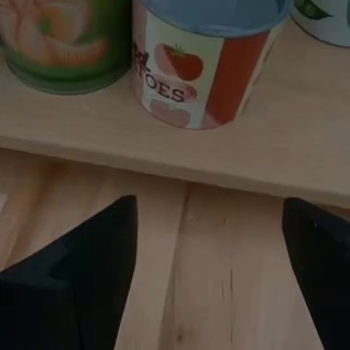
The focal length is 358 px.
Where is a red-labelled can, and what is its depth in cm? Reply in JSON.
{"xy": [208, 35], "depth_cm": 13.0}
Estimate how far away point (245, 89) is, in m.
0.167
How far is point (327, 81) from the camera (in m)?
0.216
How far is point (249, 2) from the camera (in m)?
0.157
